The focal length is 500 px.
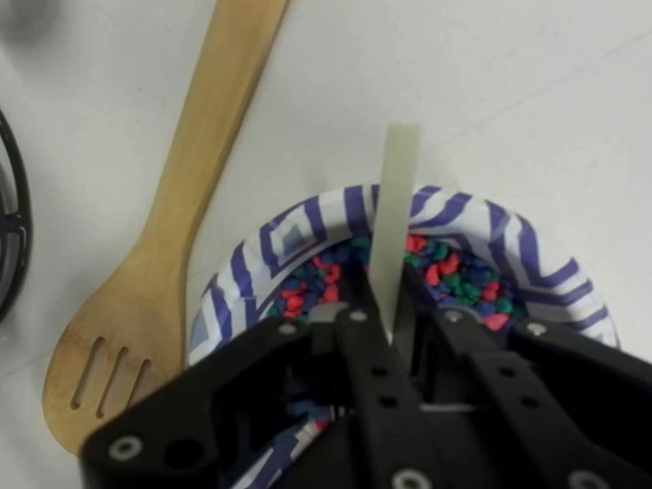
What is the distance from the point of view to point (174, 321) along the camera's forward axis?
20.8 centimetres

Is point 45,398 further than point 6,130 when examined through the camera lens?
Yes

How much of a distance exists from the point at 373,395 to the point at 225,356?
0.04m

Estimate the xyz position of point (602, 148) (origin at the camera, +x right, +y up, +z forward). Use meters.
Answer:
(0.096, 0.034, 0.183)

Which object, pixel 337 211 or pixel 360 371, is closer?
pixel 360 371

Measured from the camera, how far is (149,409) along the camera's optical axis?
0.09m

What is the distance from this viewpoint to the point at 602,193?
187 millimetres

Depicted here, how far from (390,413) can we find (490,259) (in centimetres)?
9.8

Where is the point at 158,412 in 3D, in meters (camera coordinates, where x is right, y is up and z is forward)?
(-0.031, -0.031, 0.090)

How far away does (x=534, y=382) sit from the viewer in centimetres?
9.9

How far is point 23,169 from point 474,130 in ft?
0.61

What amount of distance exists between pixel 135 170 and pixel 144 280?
0.152 feet

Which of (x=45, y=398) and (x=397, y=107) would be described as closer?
(x=397, y=107)

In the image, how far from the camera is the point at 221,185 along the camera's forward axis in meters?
0.20

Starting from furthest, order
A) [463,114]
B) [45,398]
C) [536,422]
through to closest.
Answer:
[45,398]
[463,114]
[536,422]

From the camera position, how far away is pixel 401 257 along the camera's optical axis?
0.502ft

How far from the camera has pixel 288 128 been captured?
0.630ft

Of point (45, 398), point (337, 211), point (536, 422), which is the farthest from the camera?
point (45, 398)

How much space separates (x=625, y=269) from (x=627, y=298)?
0.037 ft

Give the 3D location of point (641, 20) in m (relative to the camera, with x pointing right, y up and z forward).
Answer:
(0.103, 0.073, 0.173)

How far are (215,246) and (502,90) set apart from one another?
12.4 cm

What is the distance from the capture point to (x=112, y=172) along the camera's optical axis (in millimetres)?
203

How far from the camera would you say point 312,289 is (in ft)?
0.63
